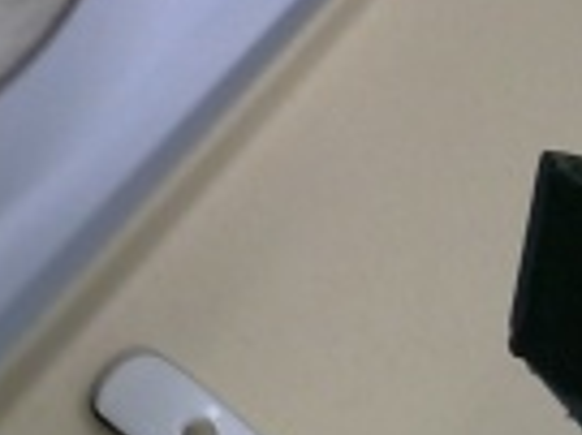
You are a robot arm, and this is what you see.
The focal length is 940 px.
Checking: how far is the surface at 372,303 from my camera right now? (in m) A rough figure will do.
About 0.21 meters.
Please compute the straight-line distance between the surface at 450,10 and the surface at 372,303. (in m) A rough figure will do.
About 0.09 meters.
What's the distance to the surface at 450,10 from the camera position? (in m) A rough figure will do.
About 0.25 meters.
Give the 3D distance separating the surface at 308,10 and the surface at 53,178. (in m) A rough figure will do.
About 0.08 meters.
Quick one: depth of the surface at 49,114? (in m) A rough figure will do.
About 0.20 meters.
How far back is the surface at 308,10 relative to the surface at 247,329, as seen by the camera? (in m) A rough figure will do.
About 0.04 meters.
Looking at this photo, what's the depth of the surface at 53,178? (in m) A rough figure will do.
About 0.20 meters.
